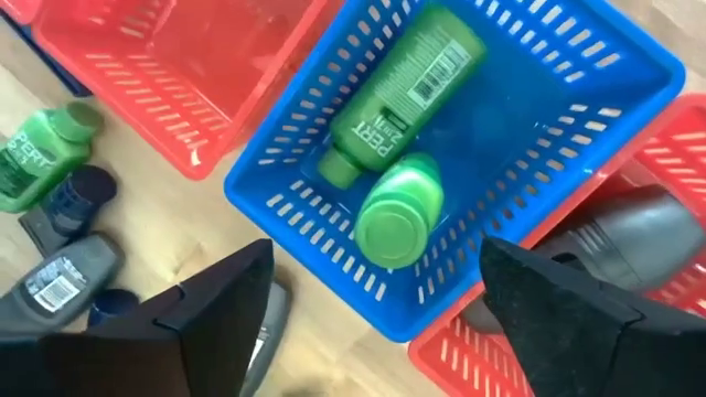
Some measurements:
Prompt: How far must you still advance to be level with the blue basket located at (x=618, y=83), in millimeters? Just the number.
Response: 54

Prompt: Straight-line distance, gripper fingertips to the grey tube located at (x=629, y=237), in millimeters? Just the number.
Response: 113

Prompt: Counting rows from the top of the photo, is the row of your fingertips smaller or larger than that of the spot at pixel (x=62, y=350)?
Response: smaller

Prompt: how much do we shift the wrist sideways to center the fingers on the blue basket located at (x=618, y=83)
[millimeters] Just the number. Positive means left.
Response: -96

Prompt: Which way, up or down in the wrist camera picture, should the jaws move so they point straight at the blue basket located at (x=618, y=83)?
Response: up

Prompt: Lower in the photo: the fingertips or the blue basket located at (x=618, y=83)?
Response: the fingertips

